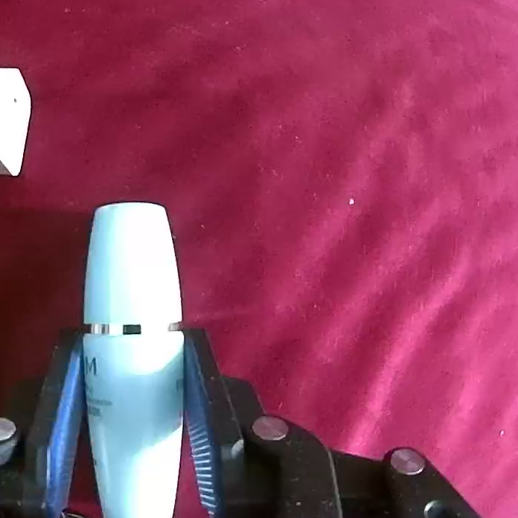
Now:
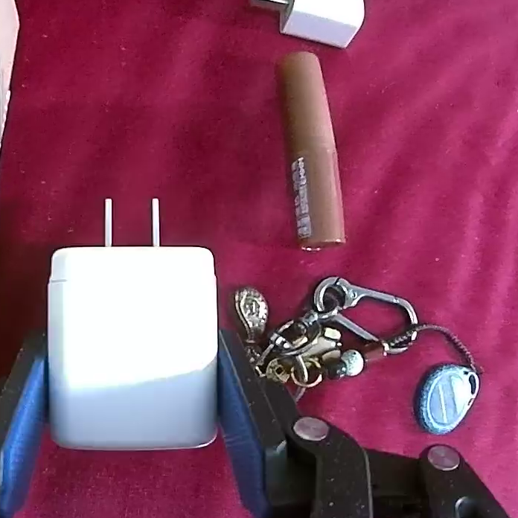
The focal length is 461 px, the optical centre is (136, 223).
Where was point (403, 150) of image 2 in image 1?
hidden
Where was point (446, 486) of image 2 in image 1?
on the gripper
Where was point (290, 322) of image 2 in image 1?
out of view
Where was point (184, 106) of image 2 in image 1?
out of view
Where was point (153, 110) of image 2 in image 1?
out of view
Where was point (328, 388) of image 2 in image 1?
out of view
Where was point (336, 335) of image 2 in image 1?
out of view
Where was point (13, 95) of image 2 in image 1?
out of view
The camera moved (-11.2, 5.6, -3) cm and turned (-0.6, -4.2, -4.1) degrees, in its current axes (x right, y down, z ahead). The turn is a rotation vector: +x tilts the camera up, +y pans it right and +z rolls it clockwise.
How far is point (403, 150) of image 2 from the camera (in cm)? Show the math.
Same point in image 1: hidden, so can't triangulate
Depth by eye ≈ 16.2 cm
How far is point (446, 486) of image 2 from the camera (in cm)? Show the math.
Same point in image 1: it moves with the camera, so can't triangulate
Depth by eye ≈ 5.5 cm
